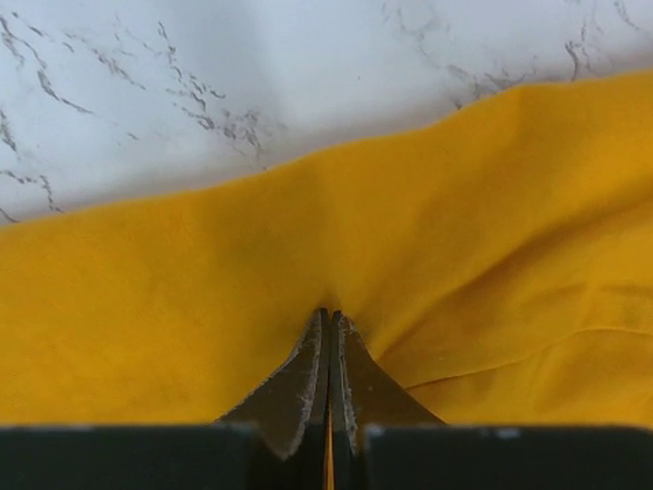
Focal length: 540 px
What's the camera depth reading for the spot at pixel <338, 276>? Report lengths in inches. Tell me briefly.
Roughly 5.6 inches.
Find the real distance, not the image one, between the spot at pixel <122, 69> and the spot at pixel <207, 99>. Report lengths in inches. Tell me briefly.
Estimated: 0.9 inches.
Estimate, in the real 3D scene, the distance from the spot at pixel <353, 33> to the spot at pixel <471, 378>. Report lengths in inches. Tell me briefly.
~3.9 inches
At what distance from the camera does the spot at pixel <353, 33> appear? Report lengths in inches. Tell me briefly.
Looks like 5.6 inches.
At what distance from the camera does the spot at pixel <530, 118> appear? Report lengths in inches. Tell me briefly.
About 5.6 inches.
